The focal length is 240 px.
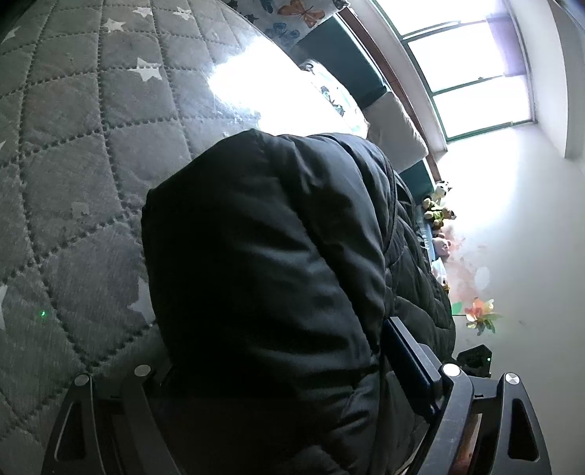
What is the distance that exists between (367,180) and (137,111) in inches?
6.26

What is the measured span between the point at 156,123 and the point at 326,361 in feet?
0.574

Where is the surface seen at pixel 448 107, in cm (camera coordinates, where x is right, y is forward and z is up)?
(197.8, 227.6, 170.7)

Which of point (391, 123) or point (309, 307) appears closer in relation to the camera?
point (309, 307)

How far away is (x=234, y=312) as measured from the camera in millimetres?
70

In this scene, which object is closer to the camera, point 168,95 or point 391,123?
point 168,95

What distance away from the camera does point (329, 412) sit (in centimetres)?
6.8

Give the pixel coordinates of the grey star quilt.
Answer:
(59, 176)

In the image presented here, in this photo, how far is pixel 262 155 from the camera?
8.4 centimetres

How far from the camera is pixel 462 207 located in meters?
2.410

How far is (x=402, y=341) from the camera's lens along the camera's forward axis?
0.088 m

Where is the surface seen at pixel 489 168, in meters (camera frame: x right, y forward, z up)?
(2.486, 2.210, 0.917)

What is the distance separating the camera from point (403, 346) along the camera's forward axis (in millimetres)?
85

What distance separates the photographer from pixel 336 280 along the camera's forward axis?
0.089 metres

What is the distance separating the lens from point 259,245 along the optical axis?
0.076 m

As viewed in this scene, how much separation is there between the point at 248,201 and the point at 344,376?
2.78 inches

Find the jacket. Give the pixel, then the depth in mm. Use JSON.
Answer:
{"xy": [272, 278], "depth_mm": 73}

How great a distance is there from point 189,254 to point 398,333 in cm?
9.1
